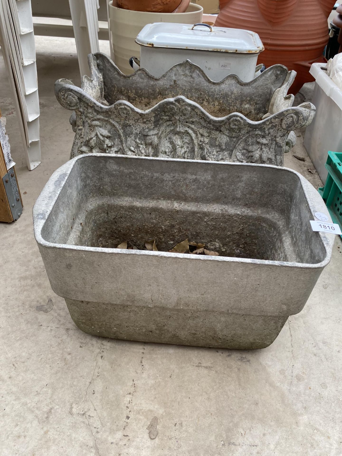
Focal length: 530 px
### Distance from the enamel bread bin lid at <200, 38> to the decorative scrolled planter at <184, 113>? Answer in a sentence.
It comes to 256 mm.

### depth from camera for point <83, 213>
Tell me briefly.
About 1042 mm.

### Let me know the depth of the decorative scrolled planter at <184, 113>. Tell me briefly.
Somewhere near 1139 mm.

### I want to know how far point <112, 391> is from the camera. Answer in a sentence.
The camera is 930 mm from point <112, 391>.

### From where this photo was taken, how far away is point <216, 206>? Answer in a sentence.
I'd say 1073 mm.

